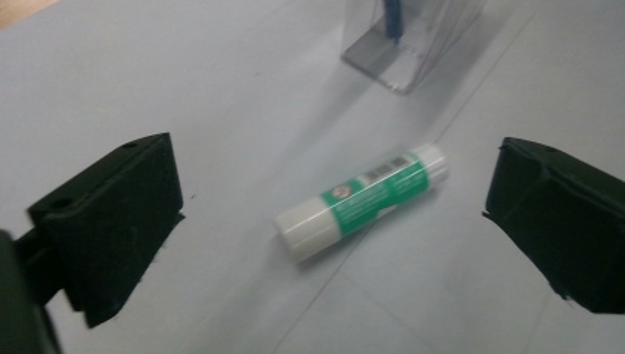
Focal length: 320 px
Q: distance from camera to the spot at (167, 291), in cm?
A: approximately 15.9 centimeters
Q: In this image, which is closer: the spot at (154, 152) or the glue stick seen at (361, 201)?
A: the spot at (154, 152)
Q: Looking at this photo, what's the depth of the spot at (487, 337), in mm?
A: approximately 155 millimeters
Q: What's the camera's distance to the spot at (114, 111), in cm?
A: approximately 20.7 centimeters
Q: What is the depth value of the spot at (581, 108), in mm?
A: approximately 222 millimeters
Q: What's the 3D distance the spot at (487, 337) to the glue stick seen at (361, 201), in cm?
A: approximately 9.0 centimeters
